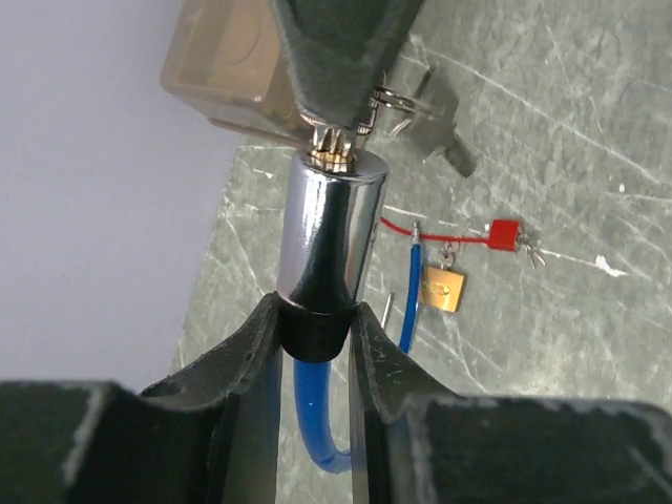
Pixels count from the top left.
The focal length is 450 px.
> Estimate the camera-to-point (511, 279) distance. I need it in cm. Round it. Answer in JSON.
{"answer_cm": 51}
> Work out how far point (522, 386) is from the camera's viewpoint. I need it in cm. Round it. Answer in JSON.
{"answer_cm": 49}
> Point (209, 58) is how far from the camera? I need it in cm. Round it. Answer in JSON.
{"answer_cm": 53}
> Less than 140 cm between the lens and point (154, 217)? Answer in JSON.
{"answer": true}
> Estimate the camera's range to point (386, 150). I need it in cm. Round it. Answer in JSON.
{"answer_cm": 62}
